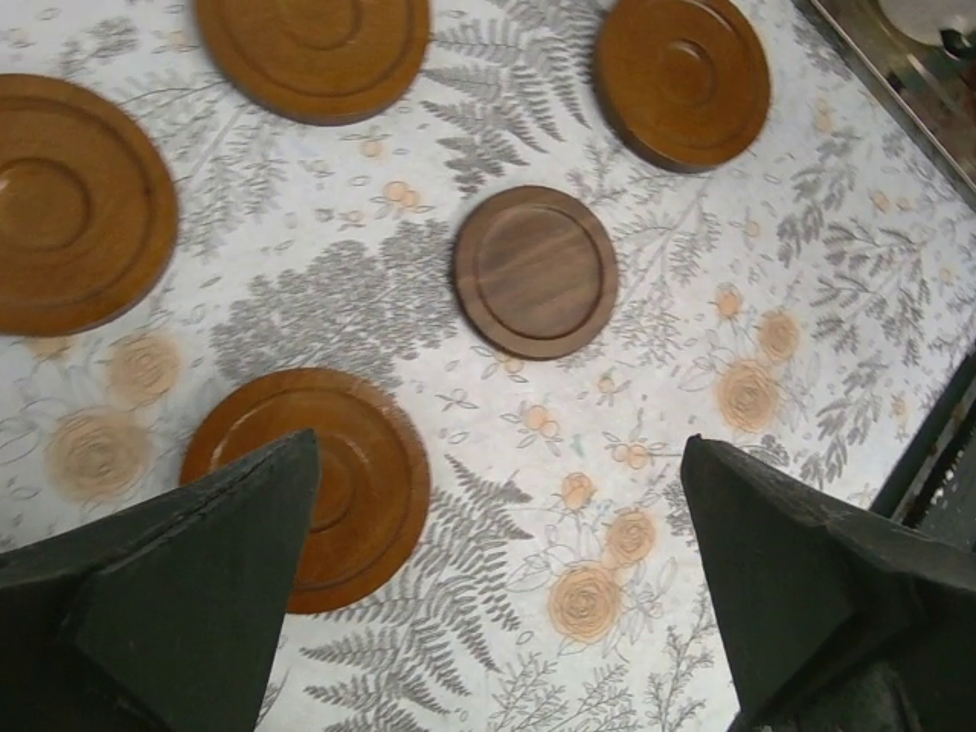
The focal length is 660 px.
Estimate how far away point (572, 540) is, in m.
0.34
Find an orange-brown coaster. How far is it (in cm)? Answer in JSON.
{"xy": [20, 179], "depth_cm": 27.2}
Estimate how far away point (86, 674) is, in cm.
6.6
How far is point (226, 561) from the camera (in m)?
0.10
